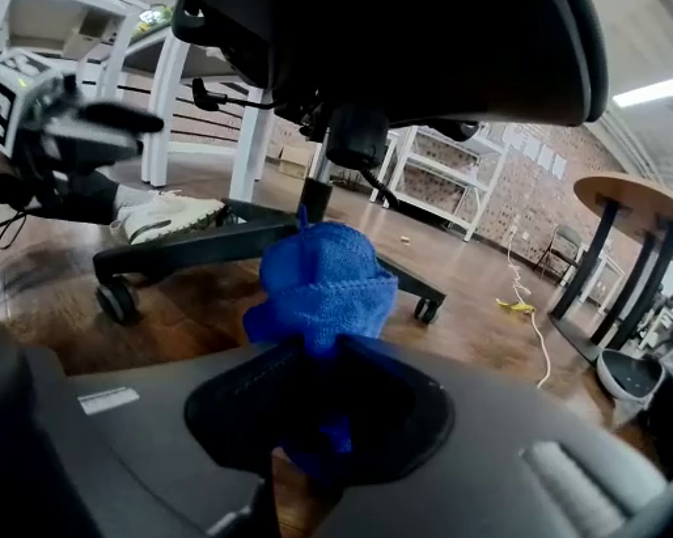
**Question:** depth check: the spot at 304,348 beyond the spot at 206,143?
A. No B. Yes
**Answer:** A. No

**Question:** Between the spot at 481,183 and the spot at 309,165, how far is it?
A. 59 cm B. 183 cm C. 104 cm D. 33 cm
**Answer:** B. 183 cm

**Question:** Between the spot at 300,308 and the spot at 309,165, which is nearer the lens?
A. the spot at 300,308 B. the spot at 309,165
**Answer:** A. the spot at 300,308

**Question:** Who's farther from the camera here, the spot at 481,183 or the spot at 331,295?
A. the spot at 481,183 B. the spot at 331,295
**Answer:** A. the spot at 481,183

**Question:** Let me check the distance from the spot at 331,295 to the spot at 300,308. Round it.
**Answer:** 2 cm.

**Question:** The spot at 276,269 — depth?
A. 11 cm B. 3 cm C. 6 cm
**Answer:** A. 11 cm

